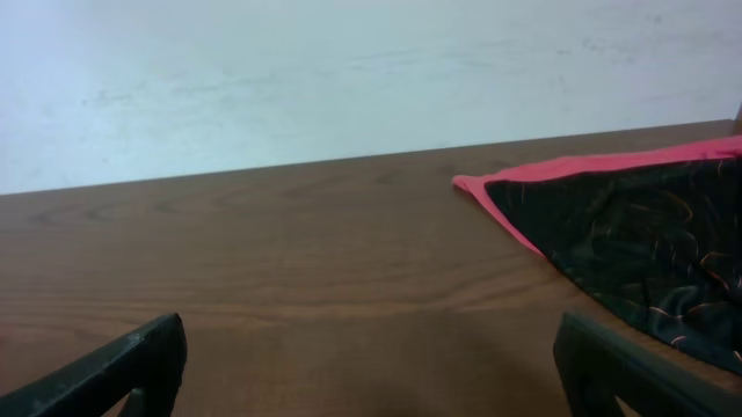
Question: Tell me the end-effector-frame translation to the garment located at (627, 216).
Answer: Right: 10.6 inches / down: 3.9 inches / forward: 11.0 inches

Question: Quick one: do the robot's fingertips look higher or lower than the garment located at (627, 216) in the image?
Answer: Lower

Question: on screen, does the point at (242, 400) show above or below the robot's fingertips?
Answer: Below

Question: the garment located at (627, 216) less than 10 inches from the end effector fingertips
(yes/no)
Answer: No

